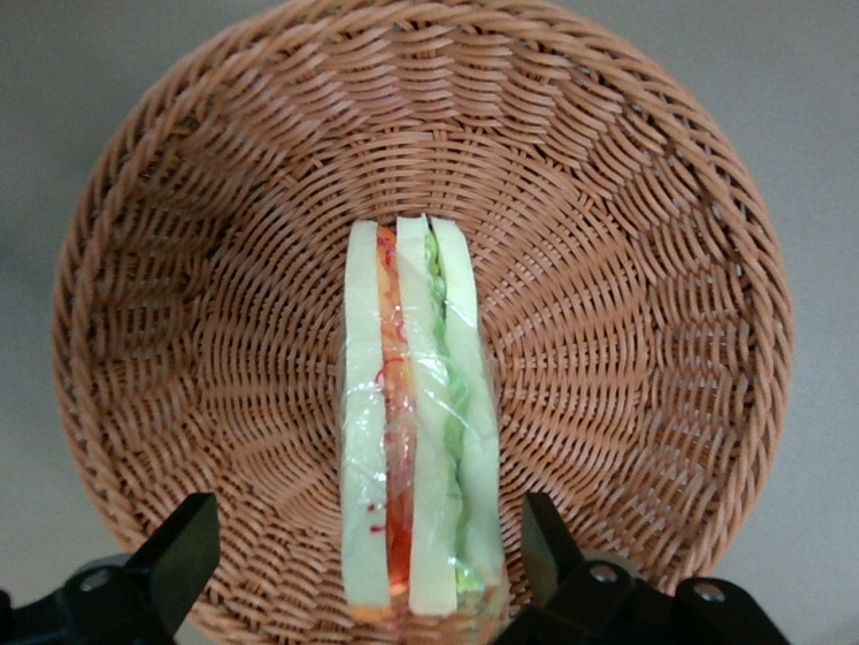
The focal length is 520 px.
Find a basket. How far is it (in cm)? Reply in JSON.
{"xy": [201, 269], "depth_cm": 24.2}
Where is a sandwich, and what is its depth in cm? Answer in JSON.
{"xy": [418, 444], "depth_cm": 15.6}
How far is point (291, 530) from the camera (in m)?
0.264
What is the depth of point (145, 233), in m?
0.212
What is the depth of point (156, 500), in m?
0.231
